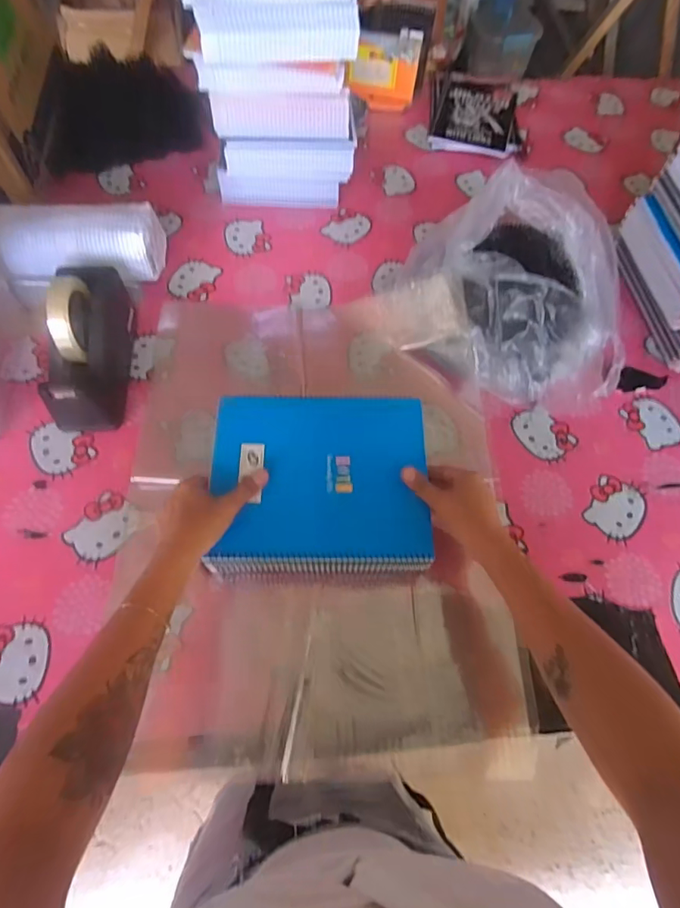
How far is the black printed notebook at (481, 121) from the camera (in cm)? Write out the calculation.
Opposite edges: (427, 139), (522, 139)
Actual size ~ 18.7 cm
Size in the image = 522 - 427 = 95 px
Focal length ~ 480 px
Distance = focal length * actual size / size in the image = 480 * 18.7 / 95 = 94.5 cm
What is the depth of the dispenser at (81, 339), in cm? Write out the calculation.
Opposite edges: (94, 266), (82, 432)
Actual size ~ 21.2 cm
Size in the image = sqrt((94 - 82)**2 + (432 - 266)**2) = 166 px
Distance = focal length * actual size / size in the image = 480 * 21.2 / 166 = 61.3 cm
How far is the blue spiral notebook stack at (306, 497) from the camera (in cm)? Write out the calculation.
Opposite edges: (209, 471), (426, 471)
Actual size ~ 26.1 cm
Size in the image = 426 - 209 = 217 px
Distance = focal length * actual size / size in the image = 480 * 26.1 / 217 = 57.7 cm
